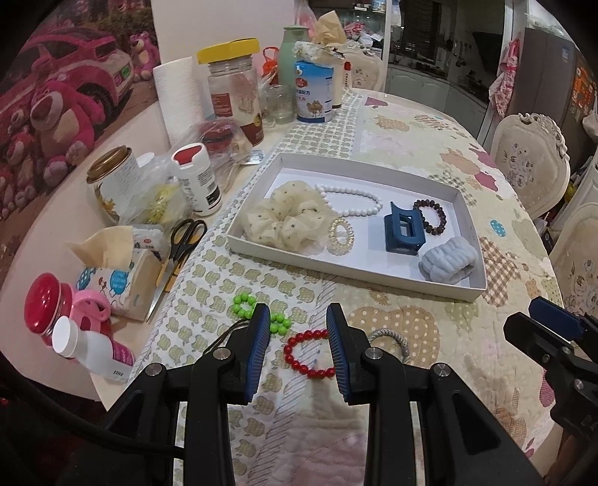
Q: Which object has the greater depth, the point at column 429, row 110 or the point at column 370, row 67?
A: the point at column 370, row 67
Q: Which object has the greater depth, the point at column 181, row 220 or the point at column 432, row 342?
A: the point at column 181, row 220
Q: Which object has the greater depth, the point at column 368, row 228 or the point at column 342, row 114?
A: the point at column 342, row 114
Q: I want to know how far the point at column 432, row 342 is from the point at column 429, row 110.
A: 93.8 centimeters
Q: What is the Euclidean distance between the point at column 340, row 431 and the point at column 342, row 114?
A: 72.3 centimeters
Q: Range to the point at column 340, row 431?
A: 16.6 centimeters
